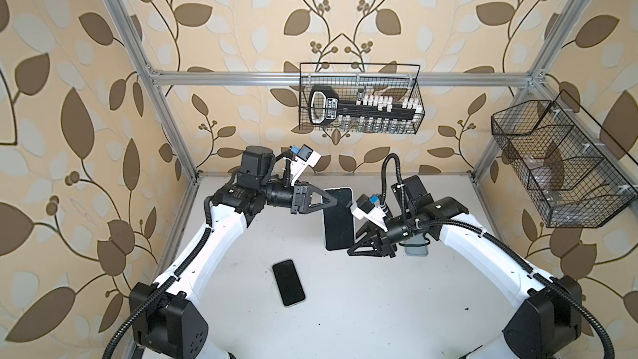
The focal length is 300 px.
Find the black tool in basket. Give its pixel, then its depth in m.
(325, 106), 0.847 m
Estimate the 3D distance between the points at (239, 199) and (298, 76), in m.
0.525
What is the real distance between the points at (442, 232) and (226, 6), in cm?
79.0
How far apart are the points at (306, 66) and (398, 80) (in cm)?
28.8
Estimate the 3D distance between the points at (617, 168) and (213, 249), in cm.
86.3
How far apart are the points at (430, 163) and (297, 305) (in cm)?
76.9
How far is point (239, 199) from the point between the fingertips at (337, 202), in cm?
21.8
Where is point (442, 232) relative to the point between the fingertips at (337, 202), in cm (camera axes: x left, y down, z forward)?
-19.3, 5.8, -10.1
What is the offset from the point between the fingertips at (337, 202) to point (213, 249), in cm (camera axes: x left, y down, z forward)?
21.6, 7.9, -17.8
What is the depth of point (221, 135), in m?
1.123
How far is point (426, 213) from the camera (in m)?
0.581
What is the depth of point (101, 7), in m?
0.772
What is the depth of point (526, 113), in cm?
95.3
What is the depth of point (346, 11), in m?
0.802
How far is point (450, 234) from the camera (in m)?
0.553
